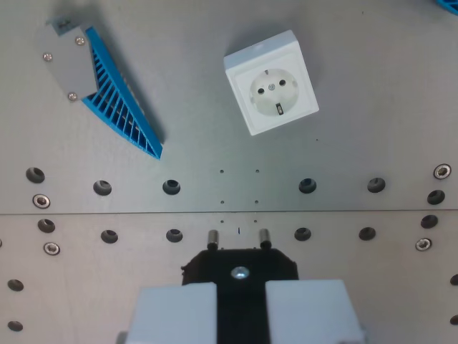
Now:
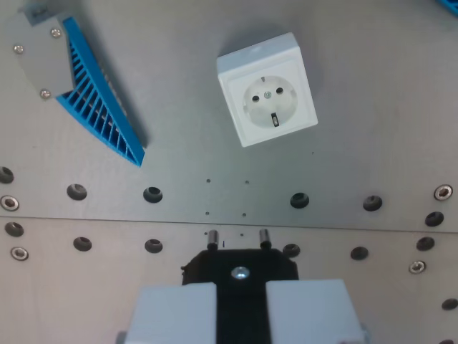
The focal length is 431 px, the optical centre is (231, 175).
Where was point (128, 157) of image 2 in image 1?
[148, 151]
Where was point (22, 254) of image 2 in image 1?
[54, 249]
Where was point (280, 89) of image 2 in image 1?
[283, 81]
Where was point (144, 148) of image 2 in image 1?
[162, 144]
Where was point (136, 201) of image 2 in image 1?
[156, 193]
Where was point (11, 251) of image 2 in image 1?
[43, 246]
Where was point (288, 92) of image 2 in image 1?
[290, 83]
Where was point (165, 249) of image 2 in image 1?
[185, 238]
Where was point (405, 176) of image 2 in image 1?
[405, 158]
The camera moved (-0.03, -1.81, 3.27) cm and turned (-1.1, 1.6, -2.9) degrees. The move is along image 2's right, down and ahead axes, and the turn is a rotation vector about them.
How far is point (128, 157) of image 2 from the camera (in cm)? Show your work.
Match in image 1: (148, 151)
Lens distortion: small
With the camera's turn undone = (148, 151) rotated by (1.1, -1.6, 2.9) degrees = (137, 138)
Disparity in y = 138 - 157 = -19 px
Pixels from centre = 138 - 175 = -37 px
Depth = (focal length * move down - pixels from centre * move ahead) / disparity = (431 * (-1.81) - (-37) * 3.27) / (-19) = (-780.11 - (-120.99)) / (-19) = -659.12 / (-19) = 34.7 cm
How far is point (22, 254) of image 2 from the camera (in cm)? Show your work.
Match in image 1: (54, 249)
Lens distortion: small
With the camera's turn undone = (54, 249) rotated by (1.1, -1.6, 2.9) degrees = (37, 232)
Disparity in y = 232 - 254 = -22 px
Pixels from centre = 232 - 175 = 57 px
Depth = (focal length * move down - pixels from centre * move ahead) / disparity = (431 * (-1.81) - 57 * 3.27) / (-22) = (-780.11 - 186.39) / (-22) = -966.5 / (-22) = 43.9 cm
